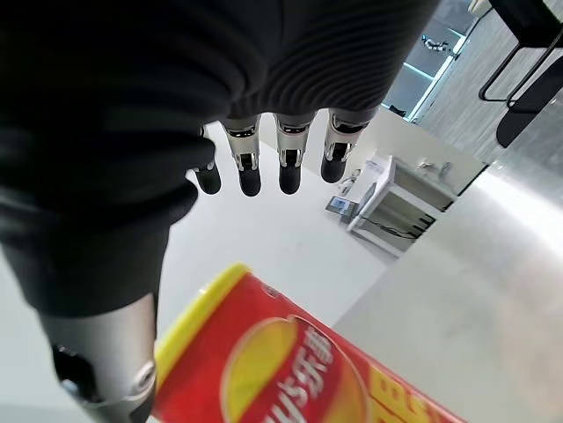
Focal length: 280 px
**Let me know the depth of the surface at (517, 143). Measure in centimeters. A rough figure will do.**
41

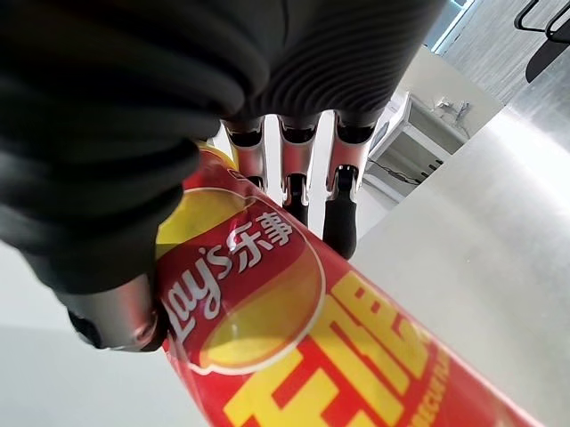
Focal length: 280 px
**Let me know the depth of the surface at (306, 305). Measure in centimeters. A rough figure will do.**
8

